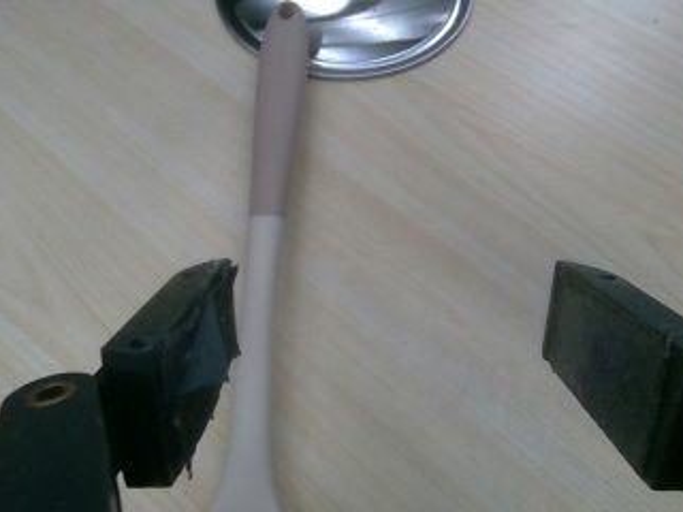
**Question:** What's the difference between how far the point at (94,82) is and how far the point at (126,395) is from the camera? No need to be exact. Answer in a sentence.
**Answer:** The difference in camera distance, the point at (94,82) minus the point at (126,395), is 174 mm.

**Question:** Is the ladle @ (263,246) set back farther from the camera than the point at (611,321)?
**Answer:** yep

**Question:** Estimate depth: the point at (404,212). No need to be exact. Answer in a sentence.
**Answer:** The camera sees the point at (404,212) at a depth of 209 mm.

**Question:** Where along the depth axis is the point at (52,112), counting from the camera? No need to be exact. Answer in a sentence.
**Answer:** In this image, the depth of the point at (52,112) is roughly 232 mm.

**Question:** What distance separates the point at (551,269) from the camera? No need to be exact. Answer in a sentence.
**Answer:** Seen from the camera, the point at (551,269) lies at a depth of 199 mm.

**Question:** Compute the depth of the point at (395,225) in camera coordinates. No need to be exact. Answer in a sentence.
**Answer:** The point at (395,225) sits 206 mm from the camera.

